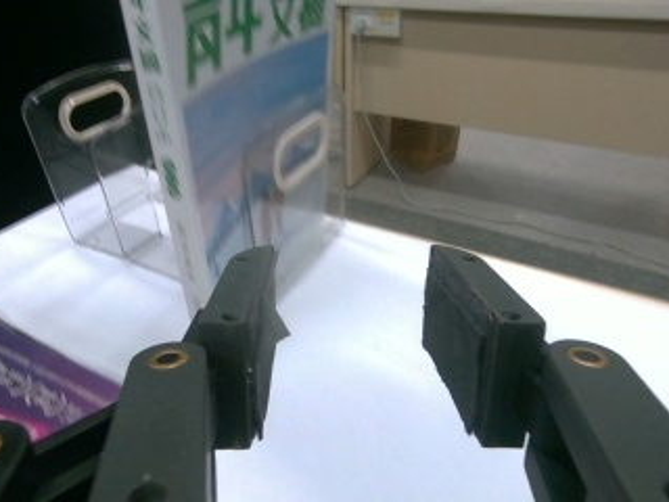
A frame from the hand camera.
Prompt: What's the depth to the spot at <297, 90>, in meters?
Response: 0.314

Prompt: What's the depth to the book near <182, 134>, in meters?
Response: 0.228

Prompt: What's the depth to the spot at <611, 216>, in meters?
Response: 1.731

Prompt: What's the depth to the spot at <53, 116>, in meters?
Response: 0.391

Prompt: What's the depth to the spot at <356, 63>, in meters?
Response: 1.603

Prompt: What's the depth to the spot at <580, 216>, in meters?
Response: 1.735

